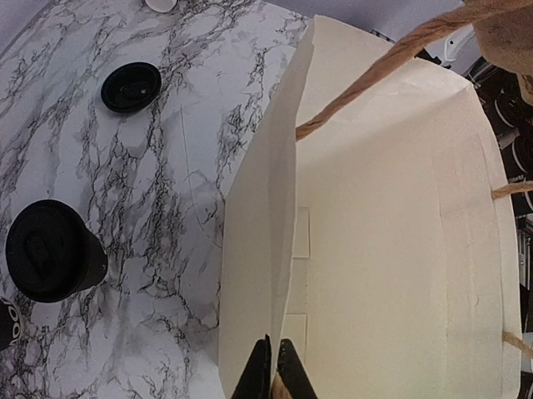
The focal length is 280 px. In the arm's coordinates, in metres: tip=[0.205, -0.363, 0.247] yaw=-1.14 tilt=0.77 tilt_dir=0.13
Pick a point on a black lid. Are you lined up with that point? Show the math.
Black lid: at (47, 245)
Going straight down, the gripper lands at: (221, 311)
Offset right in the picture ≈ -0.156 m
Offset up in the picture ≈ 0.048 m
Picture right, in the arm's axes = (cos(yaw), sin(yaw)) = (cos(-1.14), sin(-1.14)) = (0.418, -0.909)
Picture up, in the arm's axes = (-sin(yaw), cos(yaw)) = (0.909, 0.418)
Move = offset right × picture right + offset up × picture up = -0.156 × (0.418, -0.909) + 0.048 × (0.909, 0.418) = (-0.022, 0.162) m
Target = tip + move = (0.205, -0.363) + (-0.022, 0.162) = (0.183, -0.201) m
Distance to move = √((-0.022)² + 0.162²) = 0.163 m
Lined up (within 0.02 m)? 0.163 ≥ 0.02, so no
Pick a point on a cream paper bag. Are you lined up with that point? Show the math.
Cream paper bag: at (405, 160)
Going straight down, the gripper lands at: (221, 311)
Offset right in the picture ≈ 0.163 m
Offset up in the picture ≈ 0.139 m
Picture right, in the arm's axes = (cos(yaw), sin(yaw)) = (cos(-1.14), sin(-1.14)) = (0.418, -0.909)
Picture up, in the arm's axes = (-sin(yaw), cos(yaw)) = (0.909, 0.418)
Move = offset right × picture right + offset up × picture up = 0.163 × (0.418, -0.909) + 0.139 × (0.909, 0.418) = (0.194, -0.090) m
Target = tip + move = (0.205, -0.363) + (0.194, -0.090) = (0.399, -0.453) m
Distance to move = √(0.194² + (-0.090)²) = 0.214 m
Lined up (within 0.02 m)? 0.214 ≥ 0.02, so no
